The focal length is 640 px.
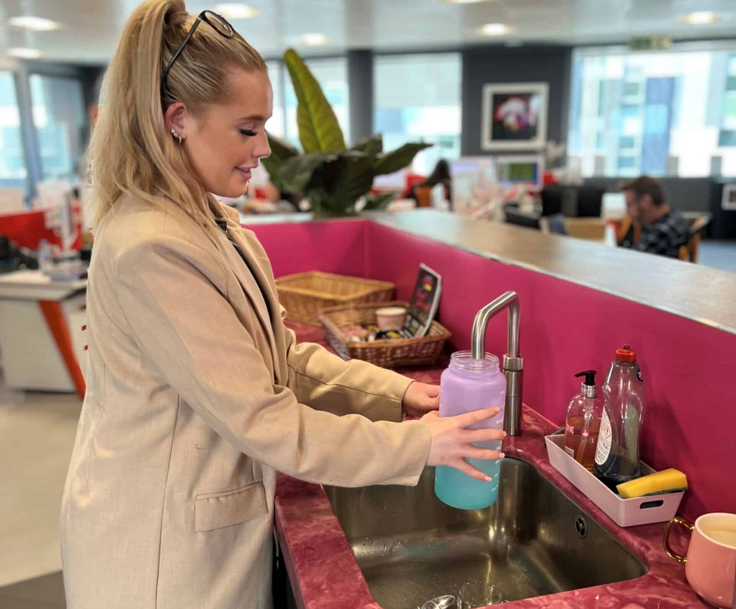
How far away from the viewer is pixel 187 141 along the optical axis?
87 cm

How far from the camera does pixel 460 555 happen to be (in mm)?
1273

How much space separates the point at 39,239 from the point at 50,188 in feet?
1.82

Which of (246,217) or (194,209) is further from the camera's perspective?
(246,217)

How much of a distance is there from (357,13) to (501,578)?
6.92 m

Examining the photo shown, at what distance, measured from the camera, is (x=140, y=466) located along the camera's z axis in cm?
92

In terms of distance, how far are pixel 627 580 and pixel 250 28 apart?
7.91 meters

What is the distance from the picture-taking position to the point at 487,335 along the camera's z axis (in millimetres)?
1604

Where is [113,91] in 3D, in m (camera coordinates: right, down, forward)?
(-0.34, -0.29, 0.86)

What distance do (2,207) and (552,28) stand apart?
6699mm

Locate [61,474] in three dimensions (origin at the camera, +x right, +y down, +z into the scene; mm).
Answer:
(-1442, 800, 3002)

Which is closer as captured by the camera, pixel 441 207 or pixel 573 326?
pixel 573 326

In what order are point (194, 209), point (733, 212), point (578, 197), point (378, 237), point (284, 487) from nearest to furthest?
point (194, 209)
point (284, 487)
point (378, 237)
point (578, 197)
point (733, 212)

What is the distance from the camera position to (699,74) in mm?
9680

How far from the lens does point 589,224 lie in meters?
5.92

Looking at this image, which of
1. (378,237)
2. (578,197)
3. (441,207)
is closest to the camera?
(378,237)

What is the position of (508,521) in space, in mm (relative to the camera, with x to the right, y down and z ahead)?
(285, 440, 1299)

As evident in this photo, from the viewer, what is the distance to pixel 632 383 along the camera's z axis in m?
1.03

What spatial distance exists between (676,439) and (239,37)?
35.3 inches

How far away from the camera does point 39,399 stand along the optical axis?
155 inches

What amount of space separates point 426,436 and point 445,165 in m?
7.50

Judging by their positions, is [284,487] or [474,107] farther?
[474,107]

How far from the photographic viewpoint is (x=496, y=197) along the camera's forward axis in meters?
4.82
